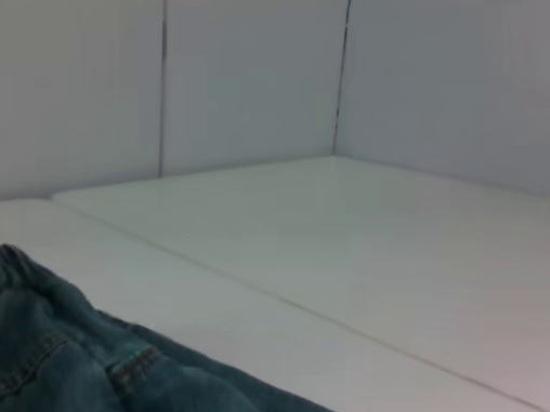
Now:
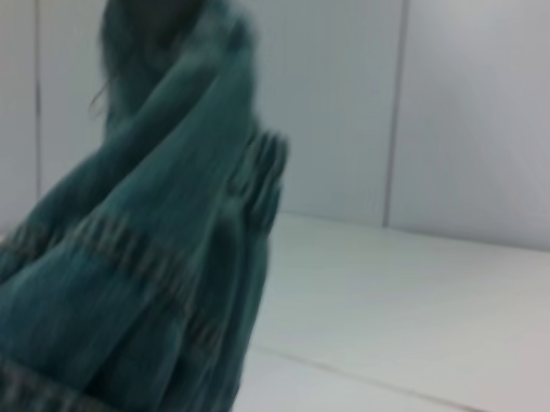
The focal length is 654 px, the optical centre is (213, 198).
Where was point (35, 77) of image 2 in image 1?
[164, 6]
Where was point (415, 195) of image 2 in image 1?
out of view
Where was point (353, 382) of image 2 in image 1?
out of view
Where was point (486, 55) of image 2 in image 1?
out of view
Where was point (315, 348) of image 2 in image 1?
[505, 370]
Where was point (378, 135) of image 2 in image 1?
out of view
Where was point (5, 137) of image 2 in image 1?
[131, 74]
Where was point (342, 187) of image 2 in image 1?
[509, 146]
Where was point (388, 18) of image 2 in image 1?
out of view
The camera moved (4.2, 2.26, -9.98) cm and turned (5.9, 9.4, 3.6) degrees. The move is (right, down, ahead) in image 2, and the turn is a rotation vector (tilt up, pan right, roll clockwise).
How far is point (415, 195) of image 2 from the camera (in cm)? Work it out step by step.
Same point in image 1: out of view, so can't triangulate
Depth by eye: about 102.1 cm
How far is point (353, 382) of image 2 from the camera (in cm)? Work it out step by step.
Same point in image 1: out of view, so can't triangulate
Depth by eye: about 47.7 cm
